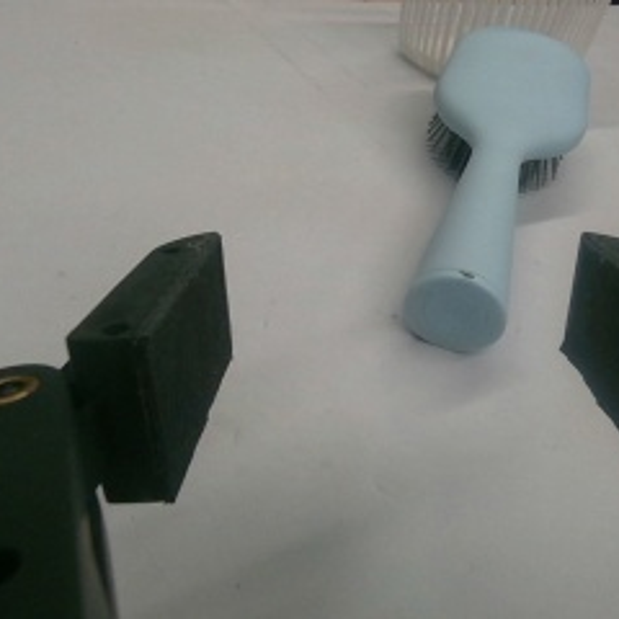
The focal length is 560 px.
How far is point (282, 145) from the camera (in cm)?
25.4
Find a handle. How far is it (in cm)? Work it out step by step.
Pixel: (455, 303)
Edge pixels: (429, 244), (511, 253)
Size in the image = √((511 - 429)² + (253 - 244)²) = 82 px
Real size ≈ 2.6 cm
Distance from the camera = focal length · real size / size in the image = 560 · 2.6 / 82 = 17.8 cm
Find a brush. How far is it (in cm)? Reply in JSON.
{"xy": [511, 88], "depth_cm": 25.1}
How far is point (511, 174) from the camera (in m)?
0.214
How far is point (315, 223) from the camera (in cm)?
21.5
